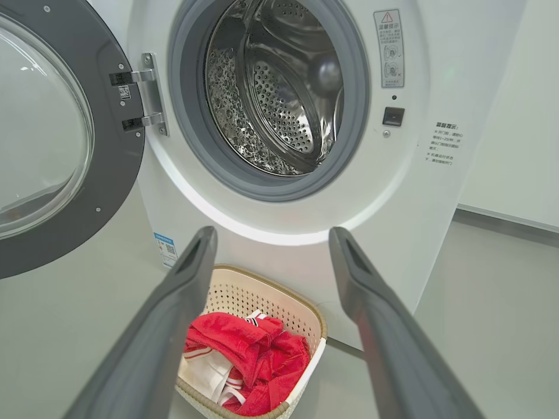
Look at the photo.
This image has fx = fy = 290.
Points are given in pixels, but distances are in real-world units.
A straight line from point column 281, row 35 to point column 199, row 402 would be 73.1 centimetres long.
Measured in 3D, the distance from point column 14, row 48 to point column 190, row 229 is 38.5 centimetres.
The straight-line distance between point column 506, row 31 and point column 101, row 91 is 47.5 centimetres.
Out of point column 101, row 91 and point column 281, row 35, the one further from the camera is point column 281, row 35.
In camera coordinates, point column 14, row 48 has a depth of 28.4 centimetres.
